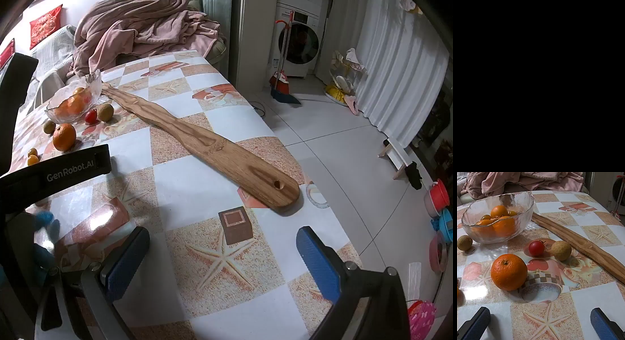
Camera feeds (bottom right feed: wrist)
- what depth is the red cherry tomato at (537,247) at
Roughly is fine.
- Approx. 15 cm.
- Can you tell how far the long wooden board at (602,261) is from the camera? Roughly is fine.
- Approx. 14 cm.
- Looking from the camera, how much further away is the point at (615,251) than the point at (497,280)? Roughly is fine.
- Approx. 6 cm.
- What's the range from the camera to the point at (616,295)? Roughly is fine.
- Approx. 12 cm.
